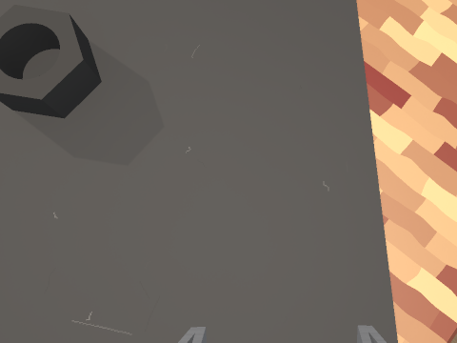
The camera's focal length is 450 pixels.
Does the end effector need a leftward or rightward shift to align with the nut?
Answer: left
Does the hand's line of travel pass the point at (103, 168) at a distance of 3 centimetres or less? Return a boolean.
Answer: false
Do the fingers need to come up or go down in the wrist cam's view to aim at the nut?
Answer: up
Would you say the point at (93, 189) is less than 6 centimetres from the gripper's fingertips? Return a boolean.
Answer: false
